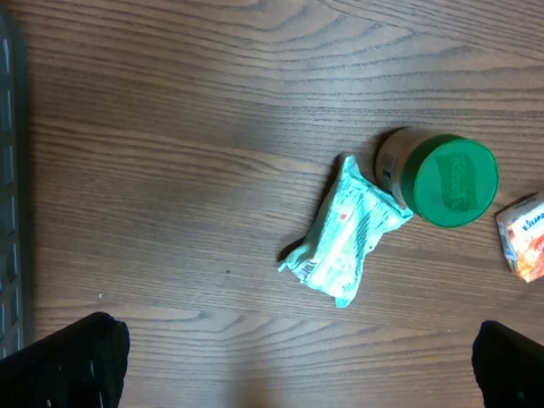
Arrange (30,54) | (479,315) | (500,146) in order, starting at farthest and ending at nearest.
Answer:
(479,315), (500,146), (30,54)

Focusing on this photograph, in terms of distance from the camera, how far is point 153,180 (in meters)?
0.322

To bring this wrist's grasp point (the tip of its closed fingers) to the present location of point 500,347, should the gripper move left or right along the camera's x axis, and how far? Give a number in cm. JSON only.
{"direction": "right", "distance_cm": 4.7}

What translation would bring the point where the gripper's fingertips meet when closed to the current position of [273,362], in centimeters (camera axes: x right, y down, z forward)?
(-0.4, 13.1, 28.9)

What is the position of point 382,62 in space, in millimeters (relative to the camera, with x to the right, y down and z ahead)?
(93, -119, 304)

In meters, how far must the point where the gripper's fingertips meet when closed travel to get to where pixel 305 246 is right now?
0.234

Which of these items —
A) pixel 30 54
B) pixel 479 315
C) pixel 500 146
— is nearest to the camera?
pixel 30 54

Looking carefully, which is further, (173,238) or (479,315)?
(479,315)

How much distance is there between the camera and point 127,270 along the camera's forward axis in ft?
1.132

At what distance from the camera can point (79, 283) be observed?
34.6cm

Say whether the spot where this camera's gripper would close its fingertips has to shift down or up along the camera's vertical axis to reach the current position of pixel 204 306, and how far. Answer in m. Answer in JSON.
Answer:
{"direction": "down", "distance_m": 0.065}

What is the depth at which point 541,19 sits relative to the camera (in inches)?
11.80

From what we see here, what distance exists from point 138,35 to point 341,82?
164 millimetres

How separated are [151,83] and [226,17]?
7.8 cm

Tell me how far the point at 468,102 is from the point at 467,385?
32.4 centimetres

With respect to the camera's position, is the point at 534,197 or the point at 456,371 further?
the point at 456,371

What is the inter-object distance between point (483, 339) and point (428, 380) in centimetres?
38.1

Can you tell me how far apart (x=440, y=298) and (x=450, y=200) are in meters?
0.167

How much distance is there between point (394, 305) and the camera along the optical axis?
374 mm

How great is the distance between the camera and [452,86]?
312 mm

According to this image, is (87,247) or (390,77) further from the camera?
(87,247)

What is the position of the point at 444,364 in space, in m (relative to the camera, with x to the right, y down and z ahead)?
(0.196, 0.182, 0.401)

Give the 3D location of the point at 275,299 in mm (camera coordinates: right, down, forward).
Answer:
(4, 94, 363)

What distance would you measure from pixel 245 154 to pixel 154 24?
0.396 feet

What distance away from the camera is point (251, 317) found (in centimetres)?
36.7

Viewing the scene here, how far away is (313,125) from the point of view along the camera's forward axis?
0.316 meters

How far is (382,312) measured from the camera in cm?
37.5
